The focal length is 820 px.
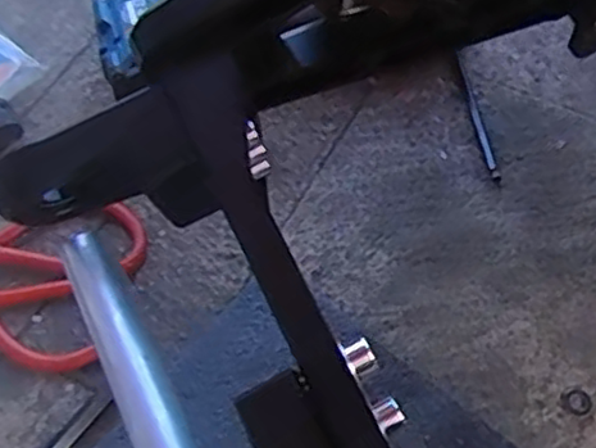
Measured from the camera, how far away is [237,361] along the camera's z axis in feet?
1.498

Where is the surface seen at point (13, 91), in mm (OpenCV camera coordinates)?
(-195, -91, 561)

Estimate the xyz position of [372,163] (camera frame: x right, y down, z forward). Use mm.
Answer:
(48, -39, 524)

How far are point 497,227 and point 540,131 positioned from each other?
0.079 meters

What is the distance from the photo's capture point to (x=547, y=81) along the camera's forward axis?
0.547 meters

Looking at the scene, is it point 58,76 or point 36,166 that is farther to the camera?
point 58,76

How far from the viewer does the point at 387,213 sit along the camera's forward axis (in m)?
0.505

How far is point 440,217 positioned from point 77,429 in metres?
0.240

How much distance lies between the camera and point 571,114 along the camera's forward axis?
53.2 centimetres

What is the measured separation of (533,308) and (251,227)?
22.1 cm

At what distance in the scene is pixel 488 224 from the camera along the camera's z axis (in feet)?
1.631

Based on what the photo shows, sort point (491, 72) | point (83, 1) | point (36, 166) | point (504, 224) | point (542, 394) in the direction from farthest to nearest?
point (83, 1) > point (491, 72) > point (504, 224) > point (542, 394) > point (36, 166)

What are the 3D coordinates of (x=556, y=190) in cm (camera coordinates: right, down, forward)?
(16.1, -2.1, 50.4)

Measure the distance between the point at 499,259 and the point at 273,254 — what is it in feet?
0.699

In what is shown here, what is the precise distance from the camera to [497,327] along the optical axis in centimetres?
46.5

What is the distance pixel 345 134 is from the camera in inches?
21.01

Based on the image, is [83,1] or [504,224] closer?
[504,224]

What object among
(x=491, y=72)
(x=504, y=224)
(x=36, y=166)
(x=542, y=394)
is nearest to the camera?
(x=36, y=166)

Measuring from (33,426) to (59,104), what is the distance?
8.71 inches

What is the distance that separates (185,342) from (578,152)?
27.2cm

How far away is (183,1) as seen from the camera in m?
0.280

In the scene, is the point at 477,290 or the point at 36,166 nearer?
the point at 36,166

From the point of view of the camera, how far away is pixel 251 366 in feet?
1.484
